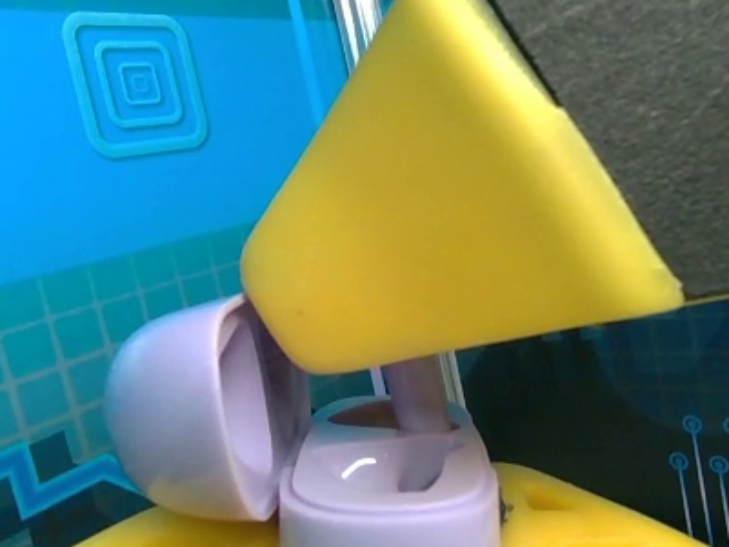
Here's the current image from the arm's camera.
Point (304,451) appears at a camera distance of 6.8 centimeters.
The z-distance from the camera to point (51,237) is 51.7 centimeters.
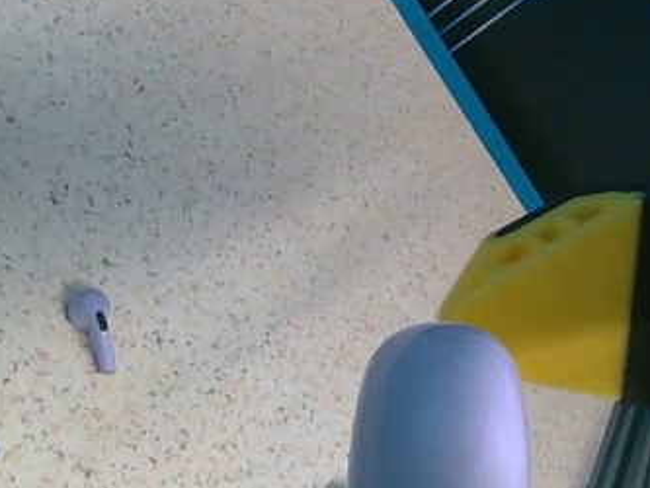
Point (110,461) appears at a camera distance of 28.4 centimeters.
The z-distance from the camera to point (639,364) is 19.9 centimeters.
